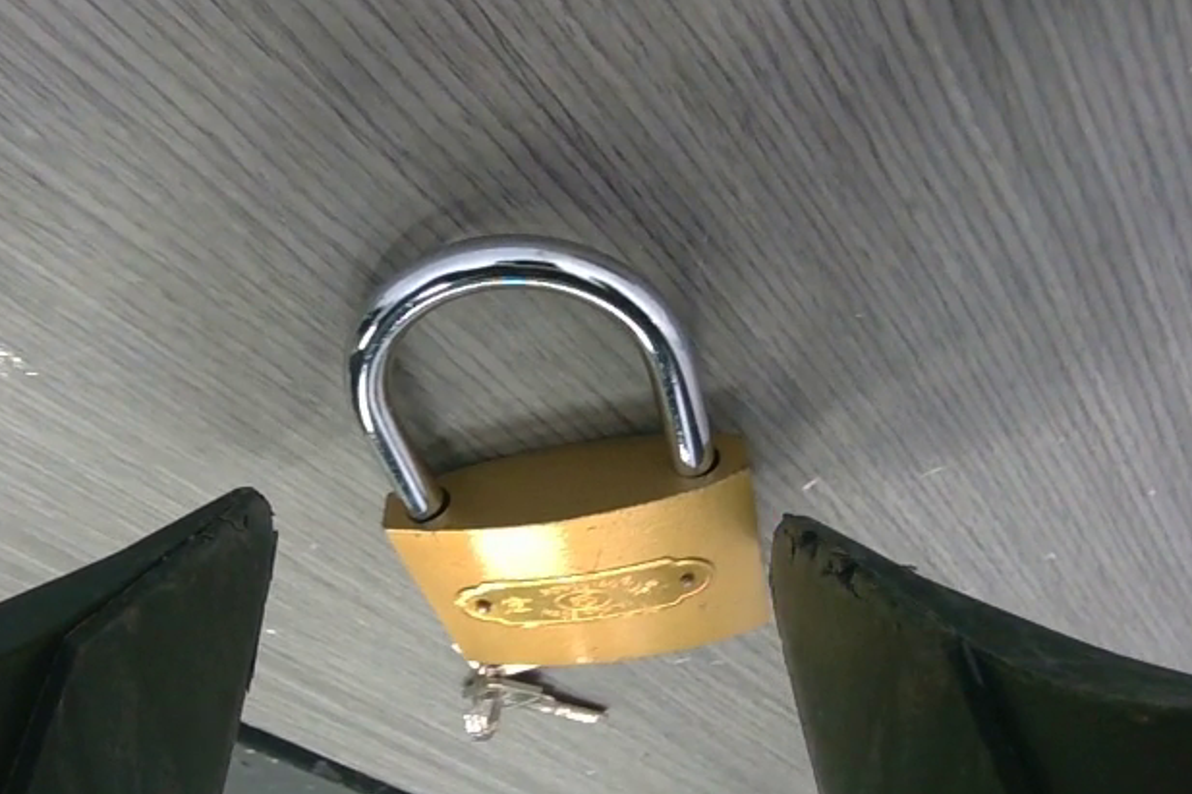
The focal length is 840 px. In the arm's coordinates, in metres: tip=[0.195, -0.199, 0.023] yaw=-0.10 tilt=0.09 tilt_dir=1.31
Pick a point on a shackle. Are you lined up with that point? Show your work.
Shackle: pixel (532, 263)
Spot straight below the gripper: (523, 533)
Offset right in the image ~ 0.002 m
Offset up in the image ~ 0.051 m
Image right, in the arm's axes = (cos(yaw), sin(yaw)) = (cos(-0.10), sin(-0.10)) = (0.995, -0.100)
Image up, in the arm's axes = (-sin(yaw), cos(yaw)) = (0.100, 0.995)
Move = offset right * image right + offset up * image up = 0.002 * (0.995, -0.100) + 0.051 * (0.100, 0.995) = (0.007, 0.051) m
New position = tip + move = (0.195, -0.199) + (0.007, 0.051) = (0.202, -0.148) m
Length of the move = sqrt(0.007**2 + 0.051**2) = 0.051 m
Lined up (within 0.02 m)? 0.051 >= 0.02, so no
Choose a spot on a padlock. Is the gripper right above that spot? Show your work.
Padlock: pixel (578, 549)
Spot straight below the gripper: (523, 533)
Offset right in the image ~ 0.010 m
Offset up in the image ~ 0.000 m
Image right, in the arm's axes = (cos(yaw), sin(yaw)) = (cos(-0.10), sin(-0.10)) = (0.995, -0.100)
Image up, in the arm's axes = (-sin(yaw), cos(yaw)) = (0.100, 0.995)
Move = offset right * image right + offset up * image up = 0.010 * (0.995, -0.100) + 0.000 * (0.100, 0.995) = (0.010, -0.001) m
New position = tip + move = (0.195, -0.199) + (0.010, -0.001) = (0.205, -0.200) m
Length of the move = sqrt(0.010**2 + (-0.001)**2) = 0.010 m
Lined up (within 0.02 m)? 0.010 < 0.02, so yes
